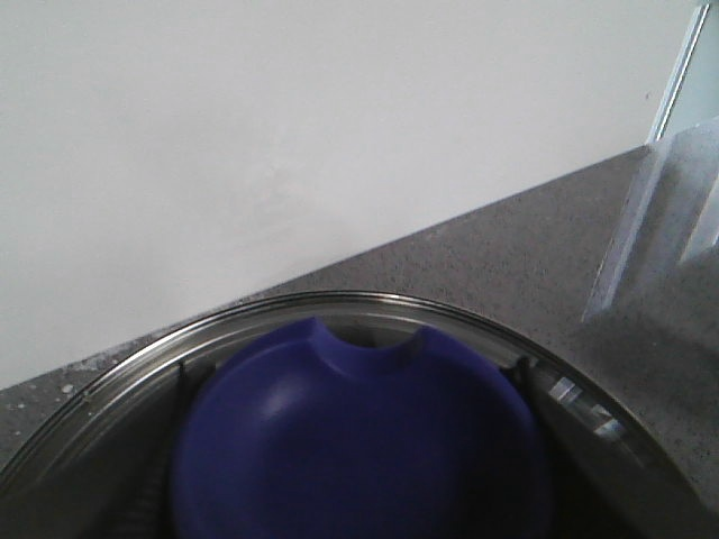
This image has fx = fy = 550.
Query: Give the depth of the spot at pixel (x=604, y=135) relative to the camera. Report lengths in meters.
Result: It's about 0.611 meters away.
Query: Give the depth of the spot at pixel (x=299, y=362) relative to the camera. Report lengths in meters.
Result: It's about 0.090 meters away.
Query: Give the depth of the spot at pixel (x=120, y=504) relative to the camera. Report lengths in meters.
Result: It's about 0.063 meters away.
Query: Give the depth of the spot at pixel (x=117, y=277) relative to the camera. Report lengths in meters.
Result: It's about 0.352 meters away.
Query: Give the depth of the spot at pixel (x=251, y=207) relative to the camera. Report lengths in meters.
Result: It's about 0.383 meters away.
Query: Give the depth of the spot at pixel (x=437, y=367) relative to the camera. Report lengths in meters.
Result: It's about 0.089 meters away.
